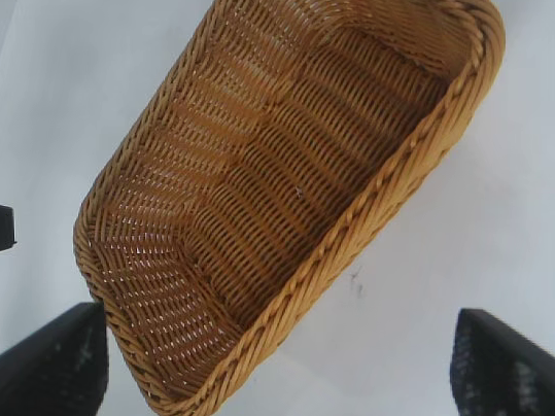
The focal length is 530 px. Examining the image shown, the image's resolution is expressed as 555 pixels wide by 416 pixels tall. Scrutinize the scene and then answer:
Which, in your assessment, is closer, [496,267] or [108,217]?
[496,267]

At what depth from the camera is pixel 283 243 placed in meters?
0.366

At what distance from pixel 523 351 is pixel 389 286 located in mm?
225

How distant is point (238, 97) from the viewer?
379 millimetres

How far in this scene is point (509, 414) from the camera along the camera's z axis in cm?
9.7

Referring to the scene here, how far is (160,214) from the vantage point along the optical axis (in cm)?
40.1

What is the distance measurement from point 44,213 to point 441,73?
39.8 centimetres

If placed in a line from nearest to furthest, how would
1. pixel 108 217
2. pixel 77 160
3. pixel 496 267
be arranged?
pixel 496 267
pixel 108 217
pixel 77 160

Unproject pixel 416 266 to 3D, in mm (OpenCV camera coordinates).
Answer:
(83, 35, 314)

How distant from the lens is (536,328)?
27.4cm

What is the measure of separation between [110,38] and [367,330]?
388 mm

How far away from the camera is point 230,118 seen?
1.262 feet

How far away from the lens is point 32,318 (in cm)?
50.4

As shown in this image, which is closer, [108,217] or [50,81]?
[108,217]

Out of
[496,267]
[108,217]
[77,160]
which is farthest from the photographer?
[77,160]

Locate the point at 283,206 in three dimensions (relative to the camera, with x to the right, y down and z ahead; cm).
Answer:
(0.4, -0.1, 37.2)

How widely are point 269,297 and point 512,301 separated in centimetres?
15.3

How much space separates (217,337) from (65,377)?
27.2 cm

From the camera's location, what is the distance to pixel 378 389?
1.020 feet

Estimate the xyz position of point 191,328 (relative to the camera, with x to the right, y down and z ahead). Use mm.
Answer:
(-59, 82, 360)

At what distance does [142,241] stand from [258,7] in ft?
0.608

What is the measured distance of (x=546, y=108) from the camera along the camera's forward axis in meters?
0.296
